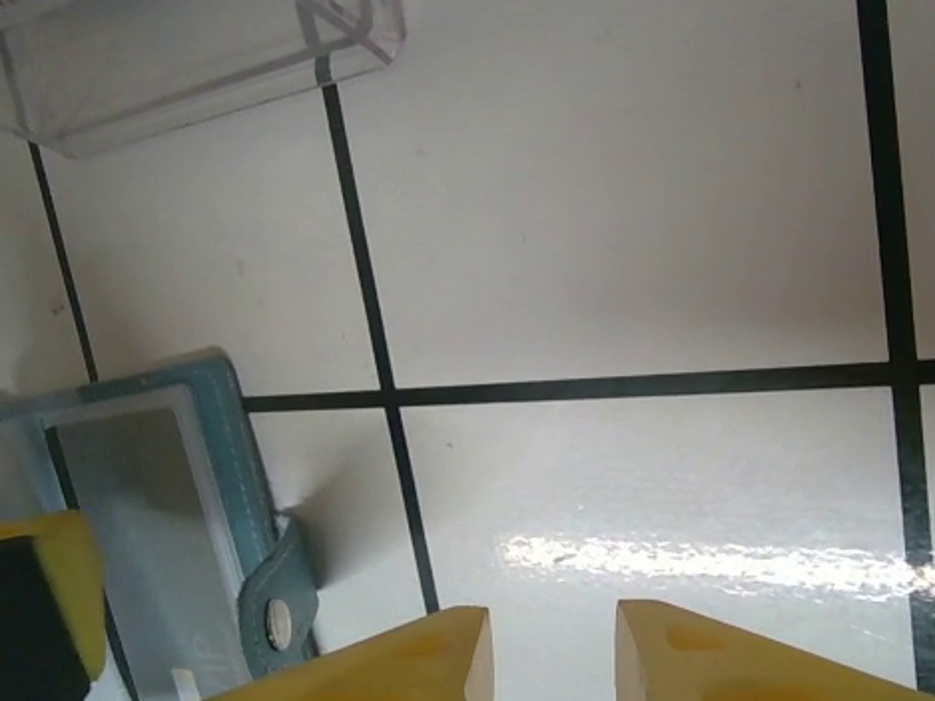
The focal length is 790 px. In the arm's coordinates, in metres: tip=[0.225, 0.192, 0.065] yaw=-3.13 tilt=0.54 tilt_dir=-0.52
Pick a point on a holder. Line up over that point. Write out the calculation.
Holder: at (238, 506)
Spot straight below the gripper: (693, 490)
Offset right in the picture ≈ -0.108 m
Offset up in the picture ≈ -0.018 m
Picture right, in the arm's axes = (cos(yaw), sin(yaw)) = (cos(-3.13), sin(-3.13)) = (-1.000, -0.012)
Picture up, in the arm's axes = (-sin(yaw), cos(yaw)) = (0.012, -1.000)
Move = offset right × picture right + offset up × picture up = -0.108 × (-1.000, -0.012) + (-0.018) × (0.012, -1.000) = (0.108, 0.019) m
Goal = tip + move = (0.225, 0.192) + (0.108, 0.019) = (0.333, 0.211) m
Length of the move = √(0.108² + 0.019²) = 0.110 m
Lined up before moving (within 0.02 m)? 0.110 ≥ 0.02, so no
